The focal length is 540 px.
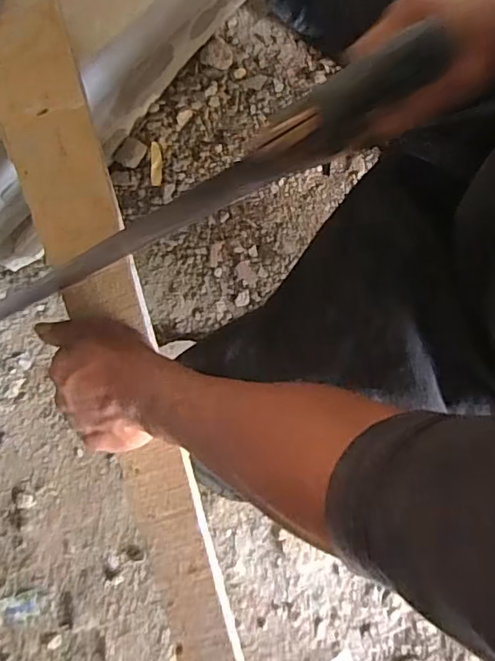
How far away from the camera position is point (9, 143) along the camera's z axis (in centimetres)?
45.6

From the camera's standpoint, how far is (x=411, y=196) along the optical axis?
0.420 meters

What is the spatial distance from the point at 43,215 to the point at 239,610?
495 mm

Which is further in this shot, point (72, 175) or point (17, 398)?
point (17, 398)

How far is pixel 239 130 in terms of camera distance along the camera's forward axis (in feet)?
2.304

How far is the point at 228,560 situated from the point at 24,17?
24.70 inches

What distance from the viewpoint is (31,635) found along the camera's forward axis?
2.199 feet

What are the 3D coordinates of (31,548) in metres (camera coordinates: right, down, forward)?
(-0.240, 0.220, 0.669)

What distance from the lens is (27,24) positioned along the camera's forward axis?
0.446m

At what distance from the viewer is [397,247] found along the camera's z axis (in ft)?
1.405

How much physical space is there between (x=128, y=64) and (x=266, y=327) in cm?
33.2

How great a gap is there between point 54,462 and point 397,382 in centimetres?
44.4

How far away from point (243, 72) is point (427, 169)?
410 millimetres

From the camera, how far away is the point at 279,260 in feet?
2.311

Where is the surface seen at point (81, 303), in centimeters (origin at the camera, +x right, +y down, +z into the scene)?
(-13.8, -3.2, 45.2)

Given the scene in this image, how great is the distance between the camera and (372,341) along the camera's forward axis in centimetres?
41.3

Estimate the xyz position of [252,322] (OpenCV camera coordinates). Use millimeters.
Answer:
(4, -16, 438)

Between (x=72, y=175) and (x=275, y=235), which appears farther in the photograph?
(x=275, y=235)

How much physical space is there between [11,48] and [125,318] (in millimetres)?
277

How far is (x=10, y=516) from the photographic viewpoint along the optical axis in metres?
0.670
